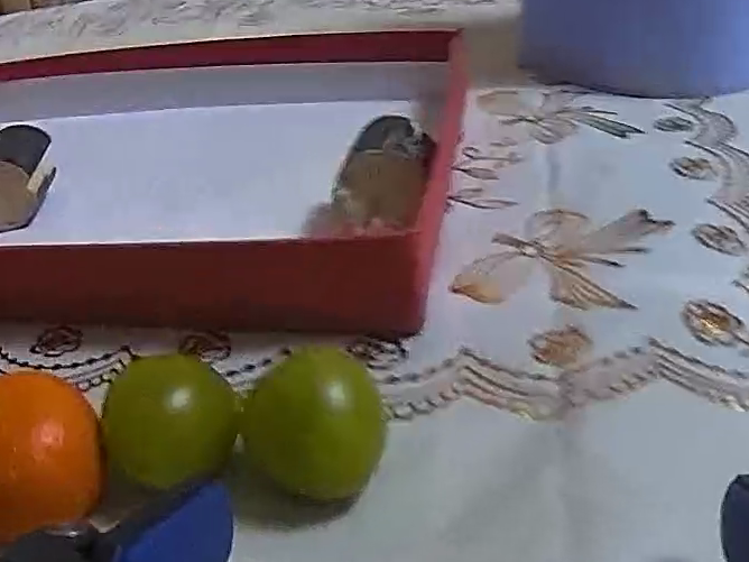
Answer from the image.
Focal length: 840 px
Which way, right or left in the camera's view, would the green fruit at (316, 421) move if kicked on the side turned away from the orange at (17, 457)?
left

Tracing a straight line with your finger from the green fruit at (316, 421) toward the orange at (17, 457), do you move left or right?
left

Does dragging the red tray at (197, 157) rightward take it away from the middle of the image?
no

